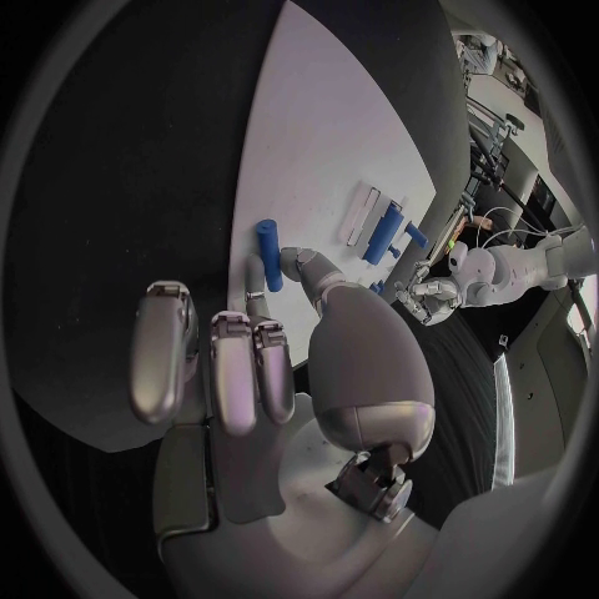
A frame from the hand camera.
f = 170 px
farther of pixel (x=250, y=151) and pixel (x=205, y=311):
Pixel (x=205, y=311)
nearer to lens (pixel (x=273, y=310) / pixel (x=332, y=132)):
Pixel (x=332, y=132)
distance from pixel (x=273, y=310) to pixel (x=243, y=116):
15 cm
